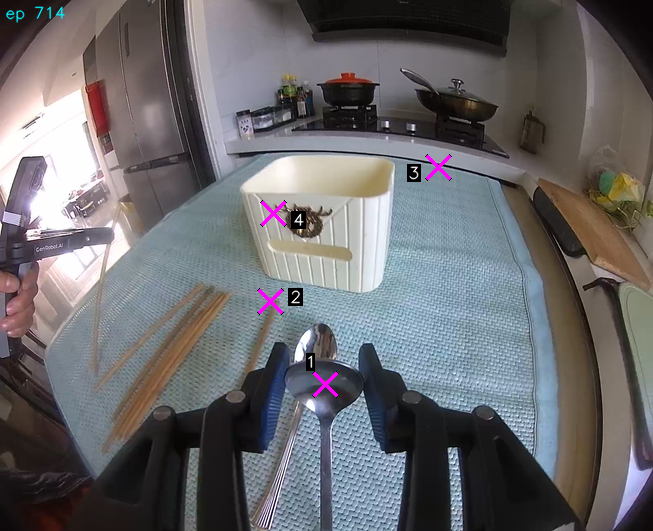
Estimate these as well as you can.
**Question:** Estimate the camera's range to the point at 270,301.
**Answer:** 0.299 m

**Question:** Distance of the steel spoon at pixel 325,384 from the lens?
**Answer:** 0.108 m

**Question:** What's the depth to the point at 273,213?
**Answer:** 0.247 m

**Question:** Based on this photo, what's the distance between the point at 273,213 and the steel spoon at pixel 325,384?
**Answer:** 0.190 m

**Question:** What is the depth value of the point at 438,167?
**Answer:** 0.580 m

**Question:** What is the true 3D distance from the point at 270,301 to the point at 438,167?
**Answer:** 0.577 m

